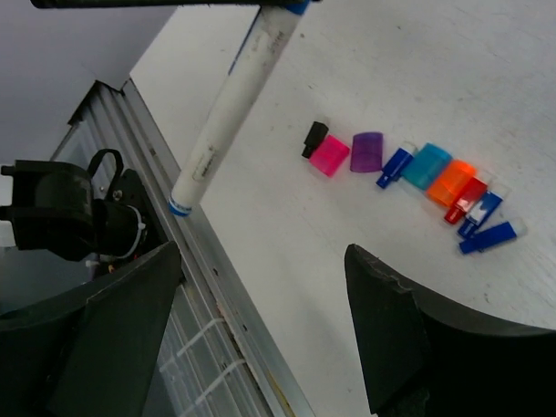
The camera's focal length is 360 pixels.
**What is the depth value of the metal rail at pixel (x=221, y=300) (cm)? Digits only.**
36.4

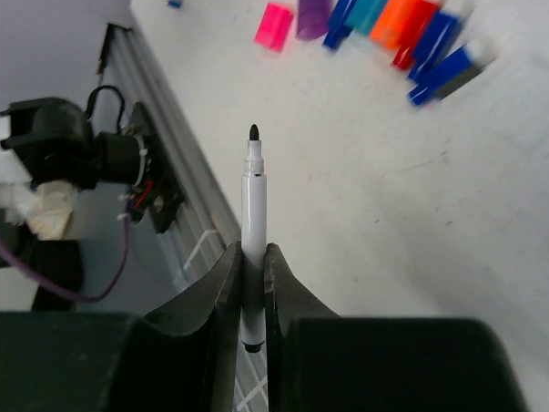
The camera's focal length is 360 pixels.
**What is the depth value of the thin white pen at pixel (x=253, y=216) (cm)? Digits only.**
12.3

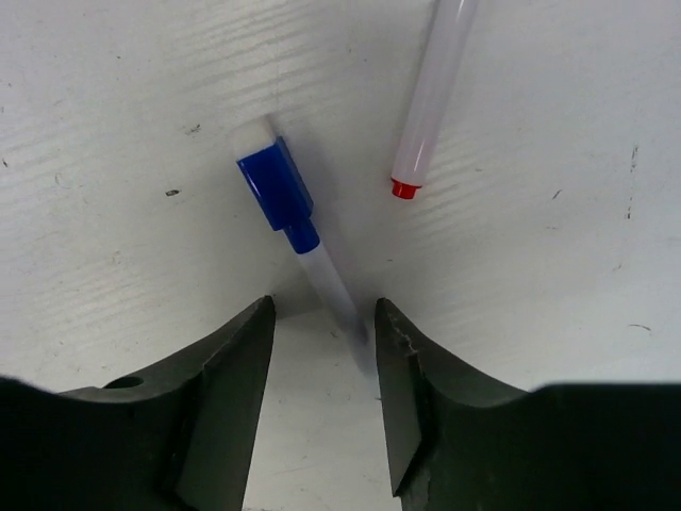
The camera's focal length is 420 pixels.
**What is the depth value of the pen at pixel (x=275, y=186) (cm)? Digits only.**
12.1

